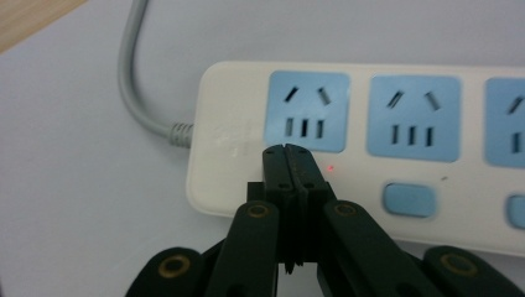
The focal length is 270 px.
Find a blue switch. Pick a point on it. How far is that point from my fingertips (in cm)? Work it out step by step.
Where the fingertips would meet: pixel (285, 166), depth ≈ 11.4 cm
Blue switch: pixel (409, 199), depth ≈ 10.1 cm
Ahead = object depth - fingertip depth = 10.1 - 11.4 = -1.3 cm
Right of the fingertips ≈ 4.6 cm
Down from the fingertips ≈ 1.2 cm
Straight-line distance = √(ahead² + right² + down²) = √((-1.3)² + 4.6² + 1.2²) = 4.9 cm
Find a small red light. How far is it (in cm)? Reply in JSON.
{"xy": [331, 168], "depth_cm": 10.9}
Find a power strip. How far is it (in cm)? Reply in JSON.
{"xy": [396, 93], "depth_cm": 10.8}
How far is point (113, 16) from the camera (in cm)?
17.8
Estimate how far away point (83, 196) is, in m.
0.16
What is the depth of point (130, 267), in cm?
15.0
